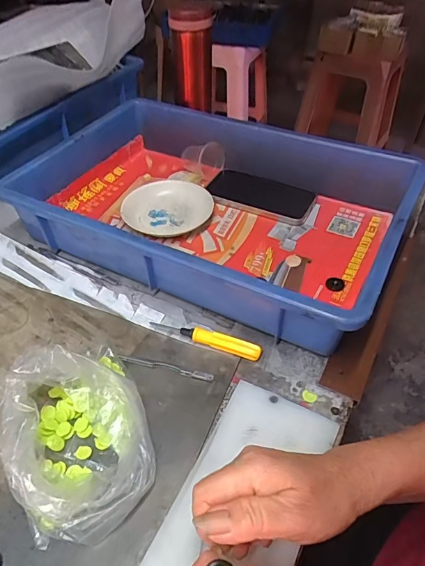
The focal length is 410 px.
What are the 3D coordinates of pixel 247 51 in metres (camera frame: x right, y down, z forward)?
(0.116, -0.762, 1.435)

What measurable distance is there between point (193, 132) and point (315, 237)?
23.7 centimetres

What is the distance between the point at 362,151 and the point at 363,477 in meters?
0.393

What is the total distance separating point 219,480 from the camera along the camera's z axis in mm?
232

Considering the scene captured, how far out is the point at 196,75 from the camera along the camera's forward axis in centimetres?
62.1

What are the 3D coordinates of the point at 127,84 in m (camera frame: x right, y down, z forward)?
(-0.145, -0.337, 0.729)

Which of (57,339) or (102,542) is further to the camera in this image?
(57,339)

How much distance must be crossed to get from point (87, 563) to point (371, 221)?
47.8cm

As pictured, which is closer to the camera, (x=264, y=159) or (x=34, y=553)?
(x=34, y=553)

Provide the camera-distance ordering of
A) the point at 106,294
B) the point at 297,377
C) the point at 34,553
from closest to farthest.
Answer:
the point at 34,553 < the point at 297,377 < the point at 106,294

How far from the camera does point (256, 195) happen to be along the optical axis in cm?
63.7

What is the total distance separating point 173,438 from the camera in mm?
337

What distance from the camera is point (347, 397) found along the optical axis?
0.362 meters

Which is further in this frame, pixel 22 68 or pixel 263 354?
pixel 22 68

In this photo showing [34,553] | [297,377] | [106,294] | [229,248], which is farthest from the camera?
[229,248]

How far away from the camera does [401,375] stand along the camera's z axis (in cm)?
108.3

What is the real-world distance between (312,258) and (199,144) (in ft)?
0.817

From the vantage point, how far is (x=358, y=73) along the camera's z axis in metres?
1.432

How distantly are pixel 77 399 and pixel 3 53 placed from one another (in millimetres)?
547

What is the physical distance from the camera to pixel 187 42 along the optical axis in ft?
1.895

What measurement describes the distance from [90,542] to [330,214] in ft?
1.489

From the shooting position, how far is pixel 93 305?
44.4 cm

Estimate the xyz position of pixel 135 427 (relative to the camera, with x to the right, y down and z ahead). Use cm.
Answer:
(-6.4, 12.0, 32.7)
